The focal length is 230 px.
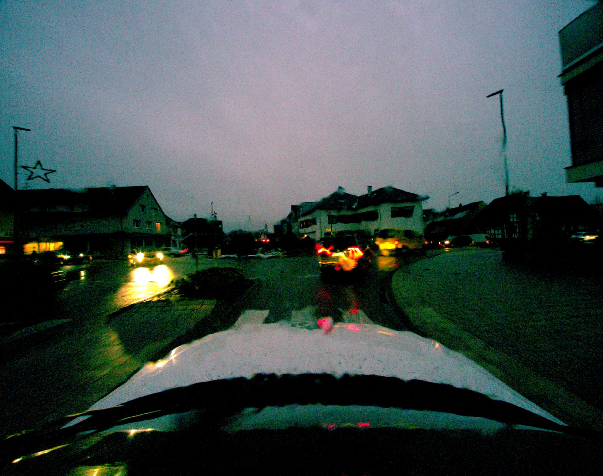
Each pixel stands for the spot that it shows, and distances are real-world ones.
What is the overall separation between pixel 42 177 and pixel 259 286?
52.2 feet

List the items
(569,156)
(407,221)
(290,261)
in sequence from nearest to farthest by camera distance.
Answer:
(569,156) < (290,261) < (407,221)

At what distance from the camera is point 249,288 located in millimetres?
7022

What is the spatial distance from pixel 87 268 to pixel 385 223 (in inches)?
1635

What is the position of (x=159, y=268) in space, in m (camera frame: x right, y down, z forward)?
(-8.77, 1.87, 13.49)

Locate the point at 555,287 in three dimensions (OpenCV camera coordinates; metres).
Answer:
(5.56, 1.12, 5.03)

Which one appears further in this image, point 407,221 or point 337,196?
point 337,196

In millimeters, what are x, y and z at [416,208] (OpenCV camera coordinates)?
(18282, -4584, 37119)

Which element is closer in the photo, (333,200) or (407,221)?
(407,221)

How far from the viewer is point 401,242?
1672 cm

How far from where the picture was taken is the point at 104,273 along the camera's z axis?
12762mm

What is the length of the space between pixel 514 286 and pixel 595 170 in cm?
505

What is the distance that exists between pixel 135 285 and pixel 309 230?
40.7 m

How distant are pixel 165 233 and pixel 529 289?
53.1 metres

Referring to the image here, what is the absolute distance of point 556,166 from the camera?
7.46m

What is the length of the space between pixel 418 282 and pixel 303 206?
4601 centimetres

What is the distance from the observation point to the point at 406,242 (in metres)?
17.1

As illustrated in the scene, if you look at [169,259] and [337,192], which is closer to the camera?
[169,259]

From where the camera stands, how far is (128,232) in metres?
36.1

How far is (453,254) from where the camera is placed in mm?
13672

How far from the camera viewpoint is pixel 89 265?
92.6 feet

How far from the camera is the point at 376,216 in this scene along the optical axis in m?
38.8

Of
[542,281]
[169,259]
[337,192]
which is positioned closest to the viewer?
[542,281]
